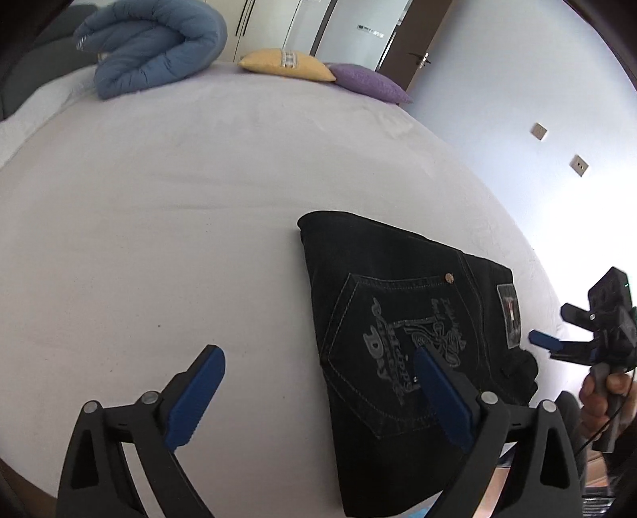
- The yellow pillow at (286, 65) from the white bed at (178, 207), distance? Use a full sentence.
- From the yellow pillow at (286, 65) to the white bed at (178, 207) it is 0.88 m.
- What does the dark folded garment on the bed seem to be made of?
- It seems to be made of black denim.
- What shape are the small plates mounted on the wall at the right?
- Square
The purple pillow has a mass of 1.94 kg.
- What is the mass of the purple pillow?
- 1.94 kg
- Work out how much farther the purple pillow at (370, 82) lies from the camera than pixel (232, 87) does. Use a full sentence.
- The distance from the camera to the purple pillow at (370, 82) exceeds that to pixel (232, 87) by 0.29 m.
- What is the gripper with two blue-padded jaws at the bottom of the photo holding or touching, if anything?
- Nothing clearly gripped; one jaw overlaps the folded garment
